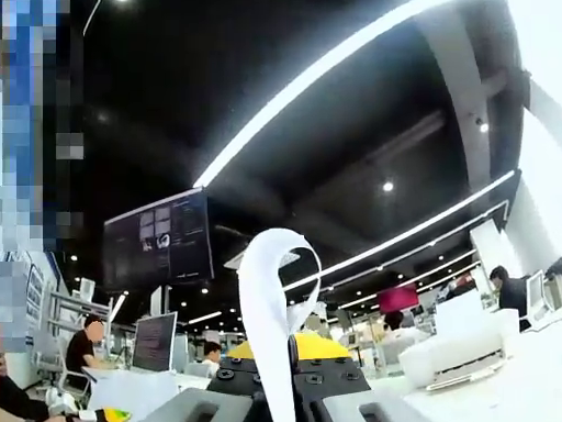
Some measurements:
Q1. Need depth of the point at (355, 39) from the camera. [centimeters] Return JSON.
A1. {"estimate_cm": 116.8}

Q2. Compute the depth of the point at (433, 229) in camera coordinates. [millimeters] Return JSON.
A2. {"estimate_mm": 3992}

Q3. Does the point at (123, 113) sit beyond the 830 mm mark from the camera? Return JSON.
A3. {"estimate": true}

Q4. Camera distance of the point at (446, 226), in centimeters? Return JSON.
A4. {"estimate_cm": 397.4}

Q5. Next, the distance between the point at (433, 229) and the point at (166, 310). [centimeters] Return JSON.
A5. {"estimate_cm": 479.5}

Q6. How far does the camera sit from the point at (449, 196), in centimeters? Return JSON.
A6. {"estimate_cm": 315.9}

